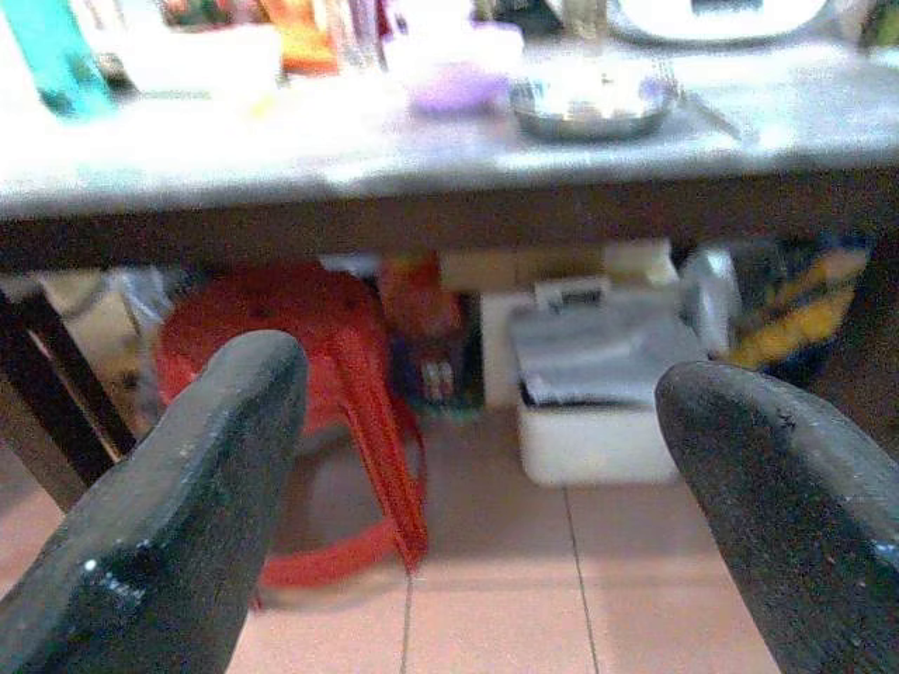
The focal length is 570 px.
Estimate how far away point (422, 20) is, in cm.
79.5
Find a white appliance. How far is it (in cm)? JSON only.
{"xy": [694, 21], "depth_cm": 71.5}
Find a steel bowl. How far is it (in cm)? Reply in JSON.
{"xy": [620, 98], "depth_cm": 53.0}
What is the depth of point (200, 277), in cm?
93.1
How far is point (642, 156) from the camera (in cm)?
44.0
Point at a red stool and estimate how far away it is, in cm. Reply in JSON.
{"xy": [339, 343], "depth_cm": 70.4}
